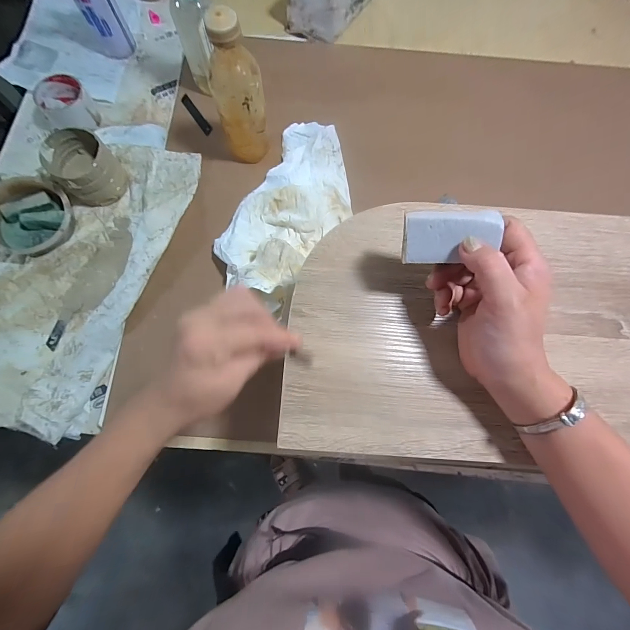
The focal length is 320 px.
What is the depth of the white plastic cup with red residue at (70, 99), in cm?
56.4
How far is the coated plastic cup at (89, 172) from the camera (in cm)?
51.0
